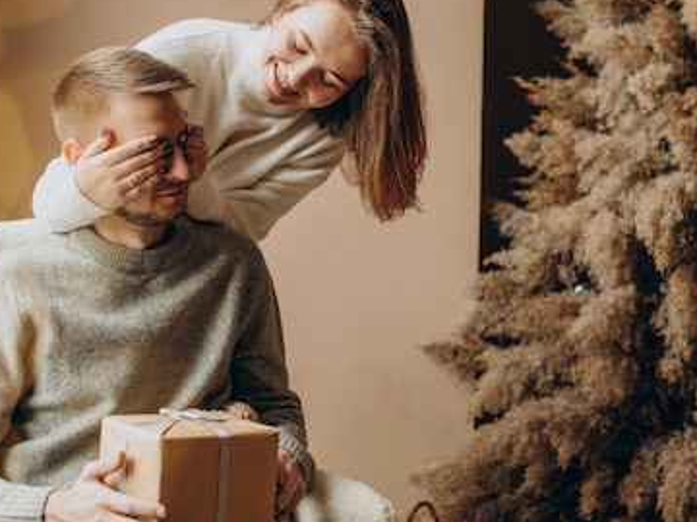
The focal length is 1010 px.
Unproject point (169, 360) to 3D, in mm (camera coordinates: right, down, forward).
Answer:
(-244, 136, 1371)

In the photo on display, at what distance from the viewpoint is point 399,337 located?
7.80ft

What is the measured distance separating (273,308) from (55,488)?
0.46 m

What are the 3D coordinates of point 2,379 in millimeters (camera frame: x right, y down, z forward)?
(-426, 147, 1245)

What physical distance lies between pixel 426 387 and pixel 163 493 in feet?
4.56

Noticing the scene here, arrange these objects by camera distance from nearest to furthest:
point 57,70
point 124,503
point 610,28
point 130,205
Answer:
point 124,503 < point 130,205 < point 610,28 < point 57,70

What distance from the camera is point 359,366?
238 cm

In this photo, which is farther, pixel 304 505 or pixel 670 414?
pixel 670 414

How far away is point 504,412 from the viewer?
2.20 m

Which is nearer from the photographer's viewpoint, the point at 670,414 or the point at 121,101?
the point at 121,101

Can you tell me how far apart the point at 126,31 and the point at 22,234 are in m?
0.85

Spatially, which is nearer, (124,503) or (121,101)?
(124,503)

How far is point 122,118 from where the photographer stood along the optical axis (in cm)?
128

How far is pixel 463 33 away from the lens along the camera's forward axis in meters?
2.32

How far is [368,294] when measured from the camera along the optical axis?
2.36m

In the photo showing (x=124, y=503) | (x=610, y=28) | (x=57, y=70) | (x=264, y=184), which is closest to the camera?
(x=124, y=503)

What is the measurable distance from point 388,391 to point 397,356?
87mm

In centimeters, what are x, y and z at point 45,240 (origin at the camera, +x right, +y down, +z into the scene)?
(-40, -3, 135)

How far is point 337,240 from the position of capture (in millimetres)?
2349

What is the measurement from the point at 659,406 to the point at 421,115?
81 cm

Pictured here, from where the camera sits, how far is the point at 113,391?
1.31m

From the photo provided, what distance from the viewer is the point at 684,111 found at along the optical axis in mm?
1756

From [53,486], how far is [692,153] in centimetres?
118
